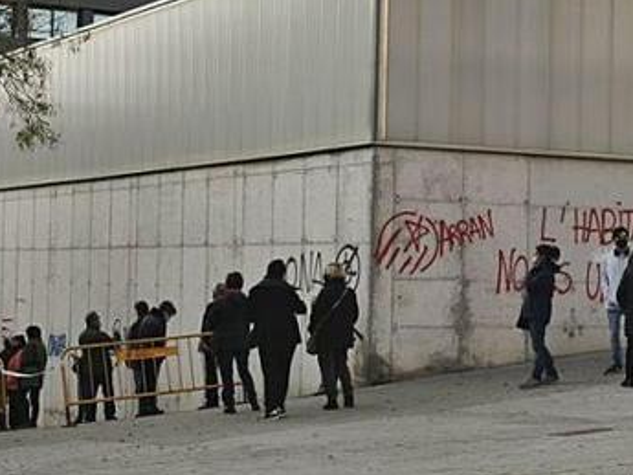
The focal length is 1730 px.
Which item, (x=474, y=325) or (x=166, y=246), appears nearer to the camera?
(x=474, y=325)

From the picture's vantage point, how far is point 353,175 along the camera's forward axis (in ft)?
75.2

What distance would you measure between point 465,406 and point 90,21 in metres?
30.4

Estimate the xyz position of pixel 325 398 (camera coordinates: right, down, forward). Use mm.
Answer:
(117, 1966, 21290)

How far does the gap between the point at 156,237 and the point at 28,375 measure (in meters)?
4.54

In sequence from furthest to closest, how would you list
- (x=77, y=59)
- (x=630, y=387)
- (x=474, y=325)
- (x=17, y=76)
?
(x=77, y=59) > (x=17, y=76) > (x=474, y=325) > (x=630, y=387)

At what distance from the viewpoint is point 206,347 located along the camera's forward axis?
22496 mm

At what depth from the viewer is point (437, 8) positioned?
23039mm

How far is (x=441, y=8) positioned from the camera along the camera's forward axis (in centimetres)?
2307

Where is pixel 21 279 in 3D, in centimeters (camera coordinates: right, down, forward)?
(-580, 82, 3485)

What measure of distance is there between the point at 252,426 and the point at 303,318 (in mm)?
4875

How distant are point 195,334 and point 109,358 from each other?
4.15 ft

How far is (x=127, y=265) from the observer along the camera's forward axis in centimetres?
3007

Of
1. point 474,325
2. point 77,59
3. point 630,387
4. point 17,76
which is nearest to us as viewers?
point 630,387

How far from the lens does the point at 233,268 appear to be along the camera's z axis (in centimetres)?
2626

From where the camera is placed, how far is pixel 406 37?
22.8 metres

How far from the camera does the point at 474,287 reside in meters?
23.0

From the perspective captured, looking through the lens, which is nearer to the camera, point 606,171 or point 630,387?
point 630,387

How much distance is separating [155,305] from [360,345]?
24.1 feet

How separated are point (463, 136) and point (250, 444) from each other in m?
7.59

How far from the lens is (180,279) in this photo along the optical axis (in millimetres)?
28088

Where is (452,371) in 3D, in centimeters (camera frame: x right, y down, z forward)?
(178, 175, 2273)

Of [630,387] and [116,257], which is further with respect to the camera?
[116,257]
